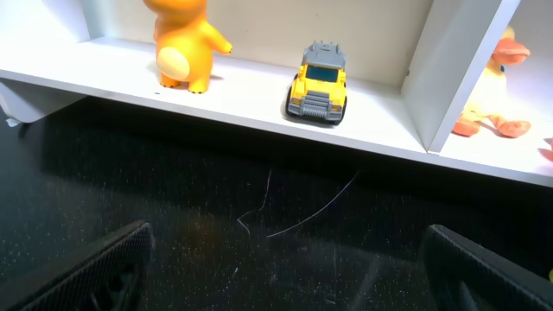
Operator: Taking 80 centimetres as the threshold, is the surface at 131,162 beyond it from the camera? Yes or no?
Robot: no
Operator: From the camera, how far is the surface at 136,273 in cm? Roughly is fine. Spell it out.
Robot: nine centimetres
Operator: So how far away from us is the surface at 225,206 in this picture in cm? Roughly is fine. Spell it out.
Robot: thirty-two centimetres
Operator: What distance separates the surface at 222,60 from the camera in cm? Roughly is fine. Spell it out.
Robot: forty-five centimetres
Operator: please estimate depth for the surface at 480,283
Give it in cm. Roughly is fine. Spell it out.
Robot: seven centimetres
